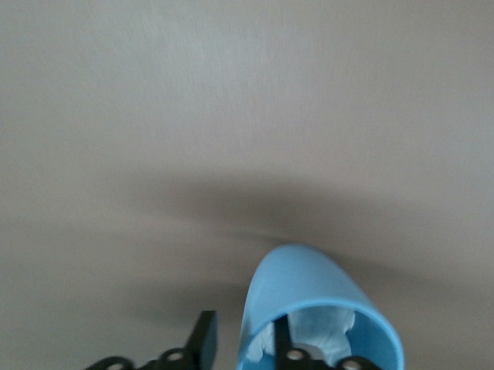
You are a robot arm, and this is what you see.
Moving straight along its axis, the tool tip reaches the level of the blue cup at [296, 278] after 13 millimeters.
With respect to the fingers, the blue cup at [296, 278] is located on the right.
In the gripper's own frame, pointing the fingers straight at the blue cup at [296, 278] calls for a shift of 28 millimeters to the right and 23 millimeters up.
